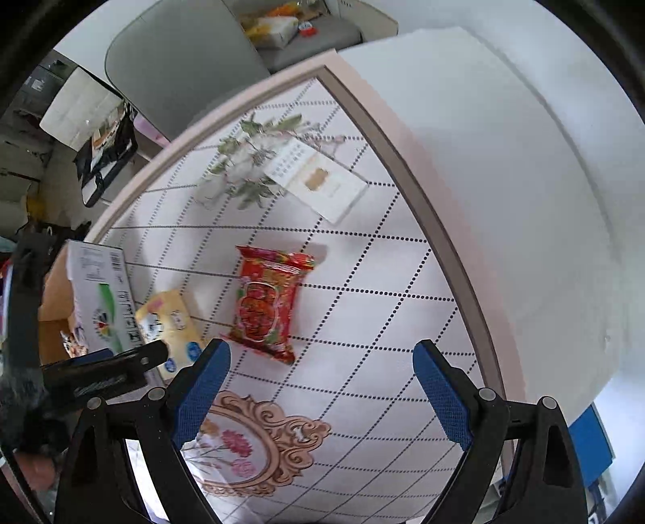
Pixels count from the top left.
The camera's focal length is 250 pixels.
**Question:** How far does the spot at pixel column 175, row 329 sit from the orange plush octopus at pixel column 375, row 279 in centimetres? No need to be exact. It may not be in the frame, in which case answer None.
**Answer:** None

